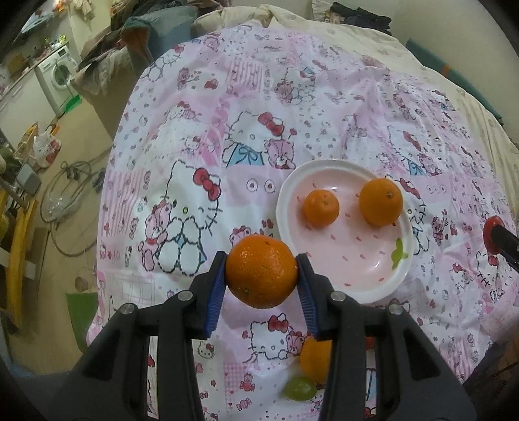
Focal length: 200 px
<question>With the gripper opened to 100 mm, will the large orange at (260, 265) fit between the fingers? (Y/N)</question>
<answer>Y</answer>
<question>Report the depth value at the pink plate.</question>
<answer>226 mm</answer>
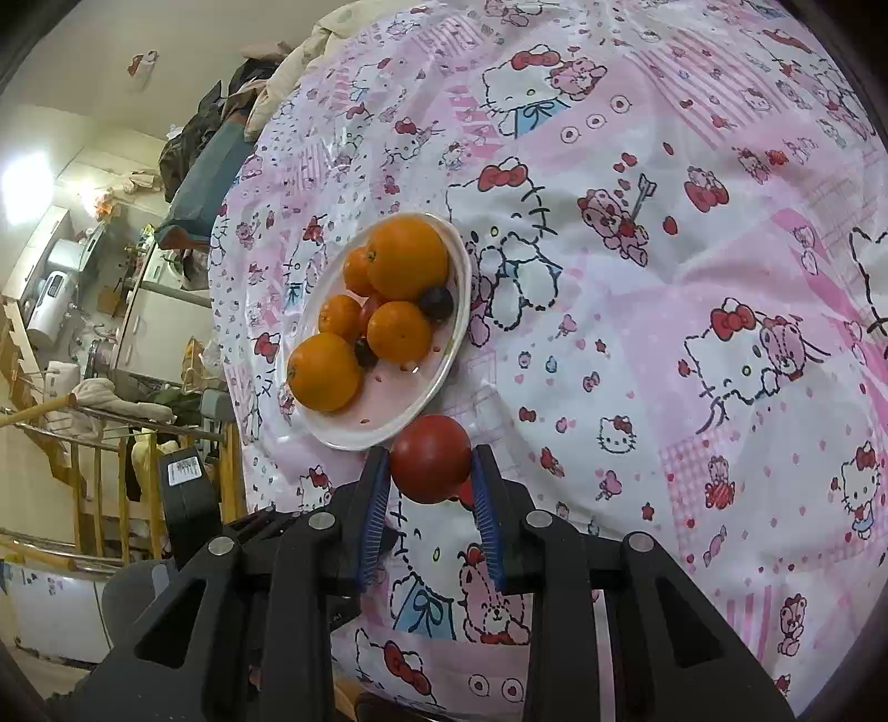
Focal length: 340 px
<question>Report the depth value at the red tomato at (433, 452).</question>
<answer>115 mm</answer>
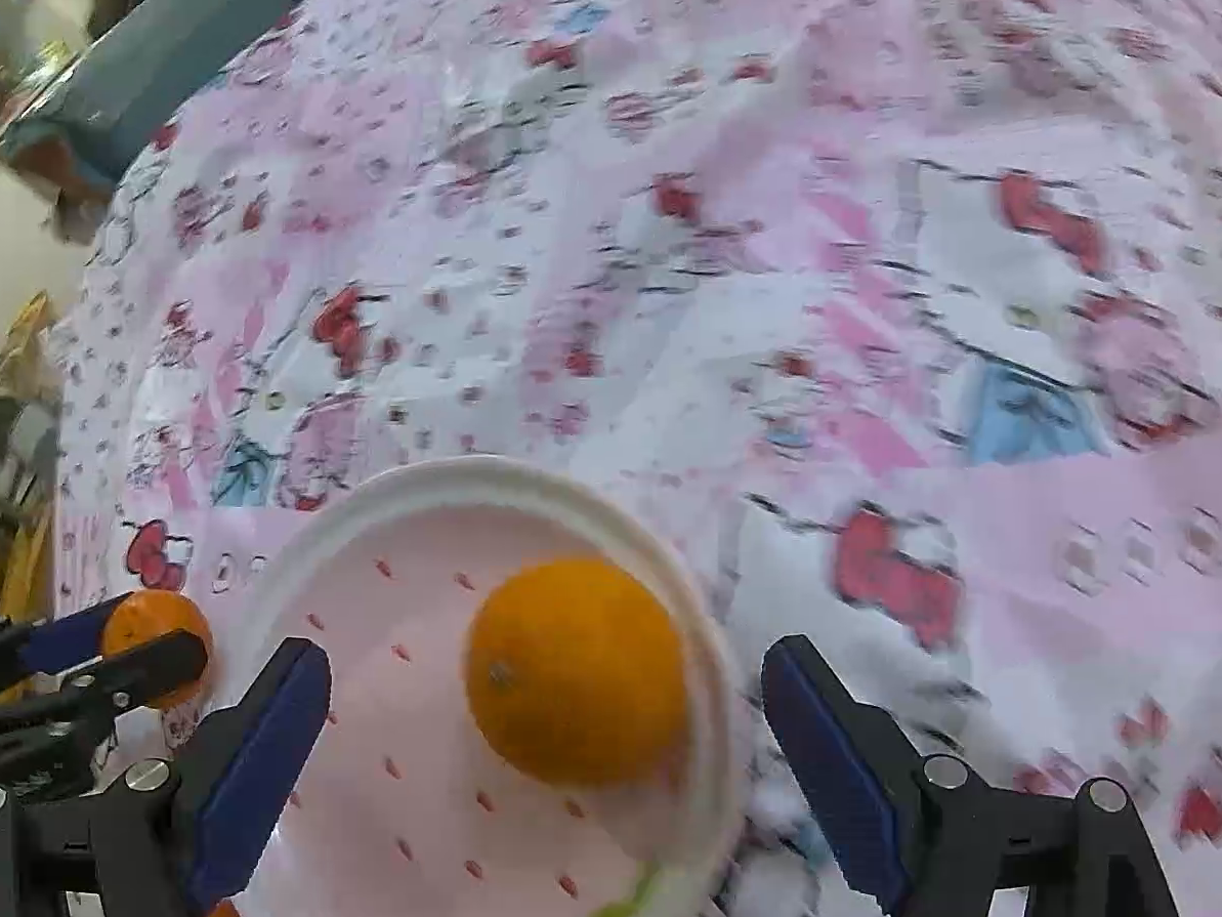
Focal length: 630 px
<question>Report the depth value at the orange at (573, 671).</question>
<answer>146 mm</answer>
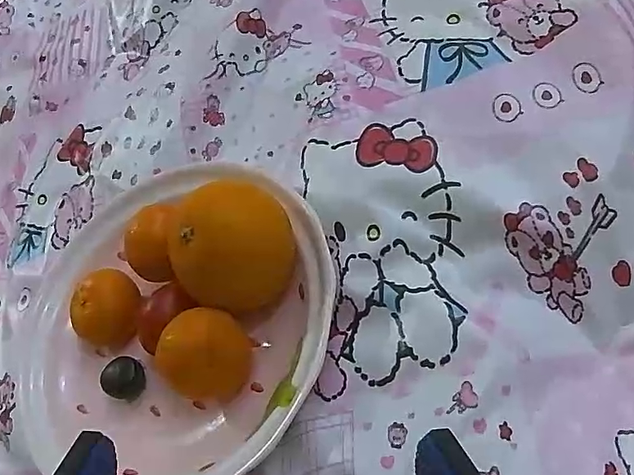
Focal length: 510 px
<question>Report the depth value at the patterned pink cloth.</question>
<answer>184 mm</answer>
